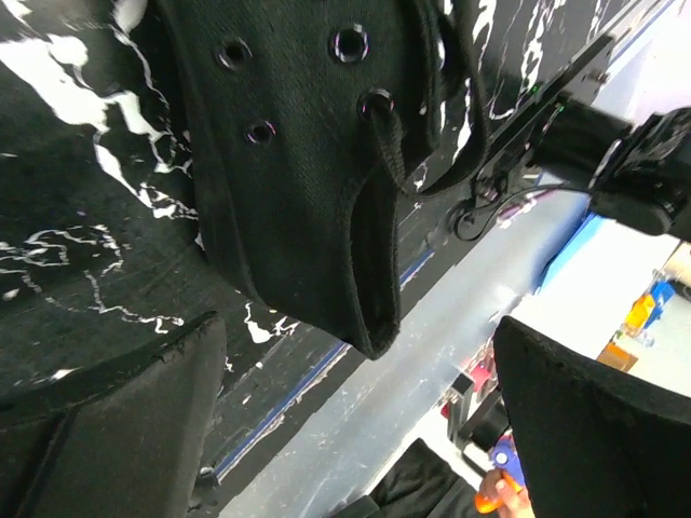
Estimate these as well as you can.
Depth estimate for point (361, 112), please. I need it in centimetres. about 12.3 cm
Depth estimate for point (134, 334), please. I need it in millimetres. about 187 mm
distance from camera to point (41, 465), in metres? about 0.065 m
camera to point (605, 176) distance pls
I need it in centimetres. about 34.0 cm
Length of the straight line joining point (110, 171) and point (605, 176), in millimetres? about 332 mm
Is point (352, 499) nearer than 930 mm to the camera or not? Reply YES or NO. YES
